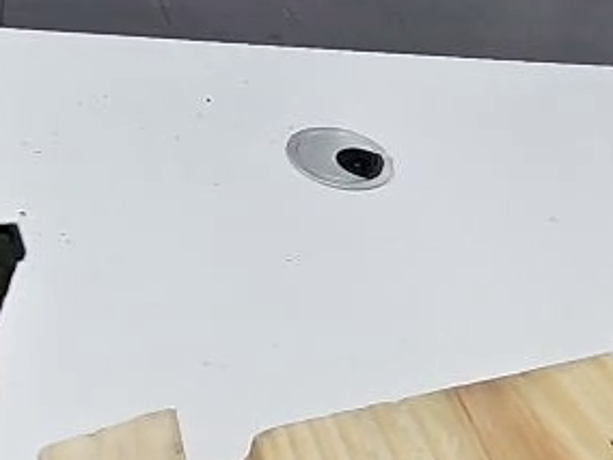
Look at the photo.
depth difference (the surface at (253,143) farther than the surface at (324,294)) (metres) = 0.084
depth difference (the surface at (443,130) farther than the surface at (14,422)) (metres) = 0.206
depth difference (the surface at (288,158) farther than the surface at (288,361)) (metres) = 0.110
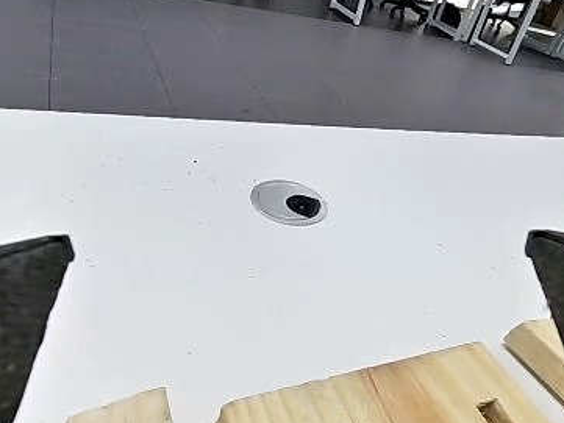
depth difference (the surface at (96,386) farther than the surface at (21,381)) (metres) = 0.128
depth difference (the surface at (277,247) farther than the surface at (539,334)) (metres) = 0.063
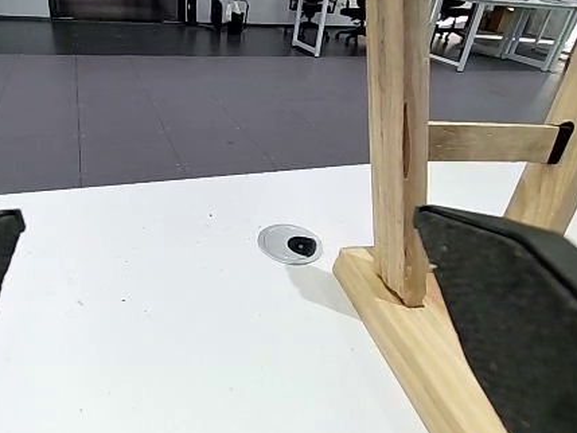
depth difference (the surface at (550,162) farther than the surface at (66,394)) (metres) = 0.082
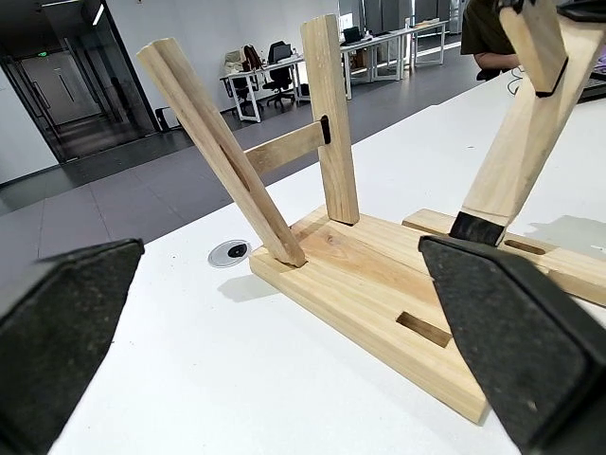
depth difference (the surface at (254,294) farther than the surface at (495,318)) (metres) = 0.260
